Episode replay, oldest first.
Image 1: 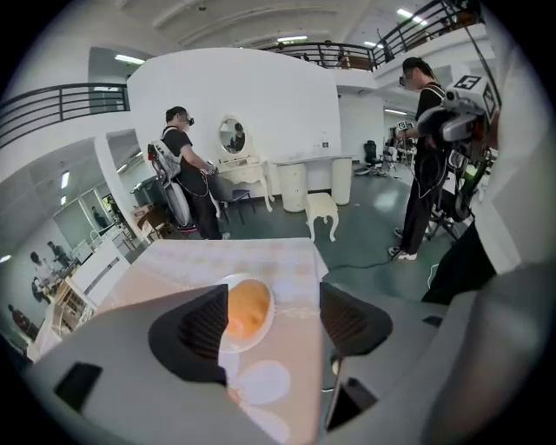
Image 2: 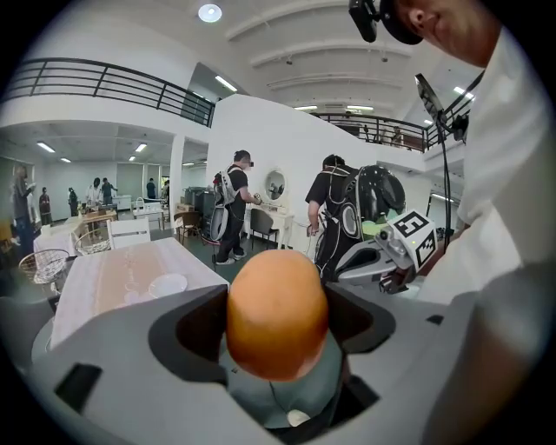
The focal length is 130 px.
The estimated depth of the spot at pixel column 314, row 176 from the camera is 2.2 metres.
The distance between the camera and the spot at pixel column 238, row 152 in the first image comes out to 2.0 metres.
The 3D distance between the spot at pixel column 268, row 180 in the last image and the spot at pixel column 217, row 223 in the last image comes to 1.4 metres.
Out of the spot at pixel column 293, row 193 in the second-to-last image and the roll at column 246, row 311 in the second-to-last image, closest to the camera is the roll at column 246, row 311 in the second-to-last image.
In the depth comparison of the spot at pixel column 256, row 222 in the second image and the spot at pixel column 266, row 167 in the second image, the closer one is the spot at pixel column 256, row 222 in the second image.
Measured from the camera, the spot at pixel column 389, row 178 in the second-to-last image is 2.6 metres away.
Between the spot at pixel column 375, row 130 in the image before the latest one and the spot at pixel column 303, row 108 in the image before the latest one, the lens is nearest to the spot at pixel column 303, row 108 in the image before the latest one.
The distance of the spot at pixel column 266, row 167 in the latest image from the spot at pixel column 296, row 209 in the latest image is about 1.0 metres.
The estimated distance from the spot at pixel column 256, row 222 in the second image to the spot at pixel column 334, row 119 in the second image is 4.0 metres.
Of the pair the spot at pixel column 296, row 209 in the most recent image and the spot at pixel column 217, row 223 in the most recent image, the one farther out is the spot at pixel column 296, row 209 in the most recent image.
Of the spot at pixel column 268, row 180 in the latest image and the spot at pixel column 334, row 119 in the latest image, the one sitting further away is the spot at pixel column 334, row 119 in the latest image.
